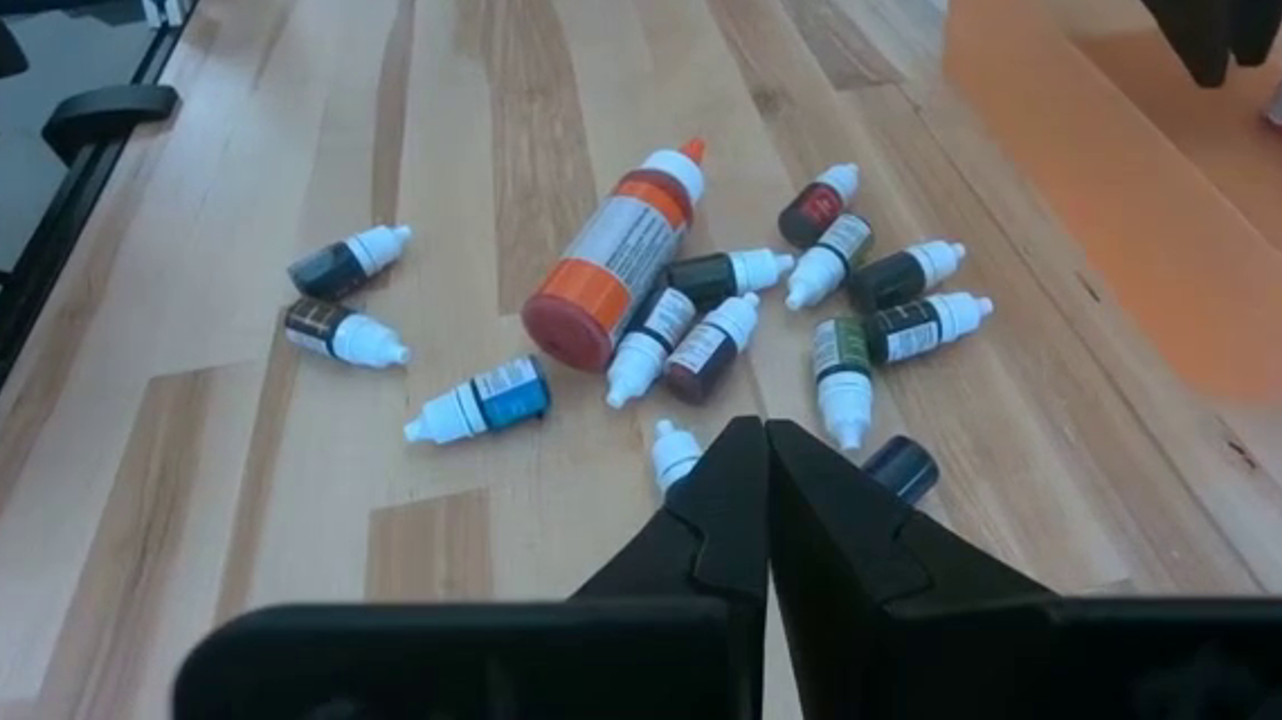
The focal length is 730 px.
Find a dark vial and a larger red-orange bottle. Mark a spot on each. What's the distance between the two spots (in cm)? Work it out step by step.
Dark vial: at (903, 469), depth ≈ 21.8 cm
Larger red-orange bottle: at (603, 277), depth ≈ 25.4 cm
Difference in the image plane ≈ 11.1 cm
Depth difference = 25.4 - 21.8 = 3.6 cm
Distance = √(difference in the image plane² + depth difference²) = √(11.1² + 3.6²) = 11.7 cm
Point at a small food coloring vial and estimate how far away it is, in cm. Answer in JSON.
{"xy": [327, 327], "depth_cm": 26.1}
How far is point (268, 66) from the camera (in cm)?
41.8
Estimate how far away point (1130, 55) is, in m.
0.391
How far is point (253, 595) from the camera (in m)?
0.216
